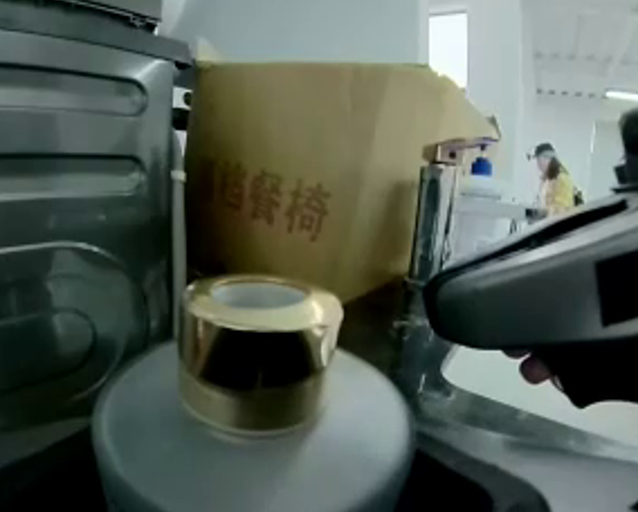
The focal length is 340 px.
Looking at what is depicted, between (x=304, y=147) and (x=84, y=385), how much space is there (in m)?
0.459

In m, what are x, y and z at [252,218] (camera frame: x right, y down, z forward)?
(-0.113, -0.065, 0.574)

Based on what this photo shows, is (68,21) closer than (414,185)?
Yes

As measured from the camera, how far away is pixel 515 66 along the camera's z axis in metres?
1.448

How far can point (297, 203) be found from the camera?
0.525m

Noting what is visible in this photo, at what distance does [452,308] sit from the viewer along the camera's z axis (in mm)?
112

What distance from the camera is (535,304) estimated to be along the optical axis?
10.0 cm

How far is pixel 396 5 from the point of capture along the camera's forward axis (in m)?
0.918

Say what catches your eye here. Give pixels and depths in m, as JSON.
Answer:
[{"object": "bottle", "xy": [252, 472], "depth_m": 0.060}, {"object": "cardboard box", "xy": [311, 205], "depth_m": 0.514}]

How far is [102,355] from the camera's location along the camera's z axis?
0.363 metres

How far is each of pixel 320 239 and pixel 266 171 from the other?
0.145 metres

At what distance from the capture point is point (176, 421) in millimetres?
71

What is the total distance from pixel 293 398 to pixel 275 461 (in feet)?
0.045

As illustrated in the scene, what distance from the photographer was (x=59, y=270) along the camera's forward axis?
30.0cm

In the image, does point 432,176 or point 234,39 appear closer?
point 432,176

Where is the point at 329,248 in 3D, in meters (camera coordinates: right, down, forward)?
(0.016, -0.012, 0.512)

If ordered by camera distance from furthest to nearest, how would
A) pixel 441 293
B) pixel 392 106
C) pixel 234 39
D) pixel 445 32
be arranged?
pixel 445 32
pixel 234 39
pixel 392 106
pixel 441 293

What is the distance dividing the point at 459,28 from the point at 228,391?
25.639 ft
